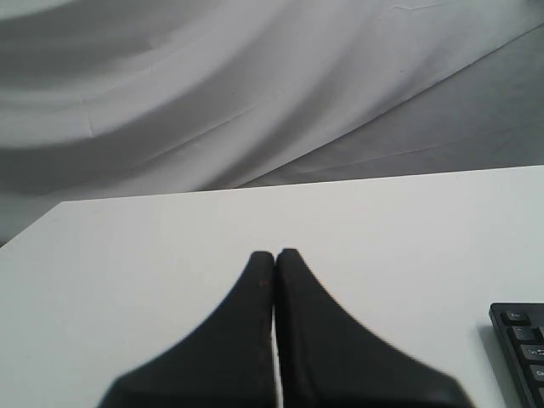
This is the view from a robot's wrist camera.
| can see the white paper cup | N. |
| lens-to-keyboard distance | 29.8 centimetres. |
